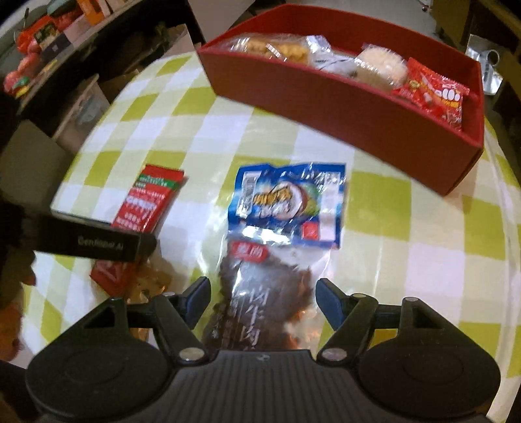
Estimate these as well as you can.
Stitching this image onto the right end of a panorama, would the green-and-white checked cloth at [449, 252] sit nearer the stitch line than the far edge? no
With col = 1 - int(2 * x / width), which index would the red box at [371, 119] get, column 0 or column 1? column 0
